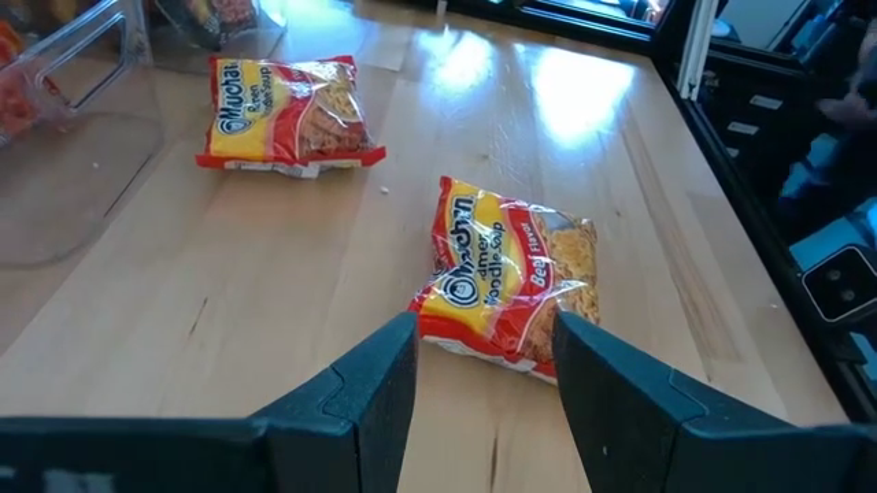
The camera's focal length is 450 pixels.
| gripper advance to level with the beef ramen packet near (x=506, y=280) | 5.3 inches |
| hand lateral shift for the beef ramen packet near (x=506, y=280) | right: 1.0 inches |
